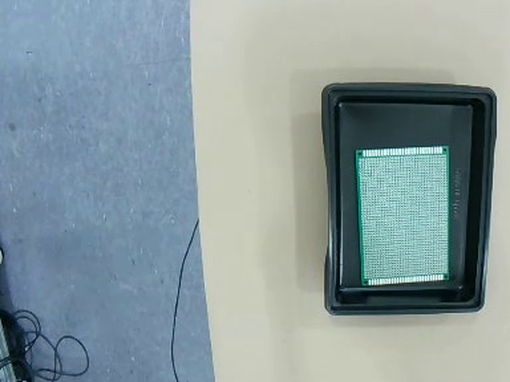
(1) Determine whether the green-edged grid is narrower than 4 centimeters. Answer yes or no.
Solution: No.
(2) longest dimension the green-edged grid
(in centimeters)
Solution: Roughly 12.0 centimeters.
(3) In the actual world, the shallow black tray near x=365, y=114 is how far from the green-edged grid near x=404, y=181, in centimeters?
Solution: Roughly 6.5 centimeters.
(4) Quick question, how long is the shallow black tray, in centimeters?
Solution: Roughly 18.8 centimeters.
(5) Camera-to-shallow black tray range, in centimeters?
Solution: Roughly 38.1 centimeters.
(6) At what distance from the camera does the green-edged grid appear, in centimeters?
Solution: Roughly 39.7 centimeters.
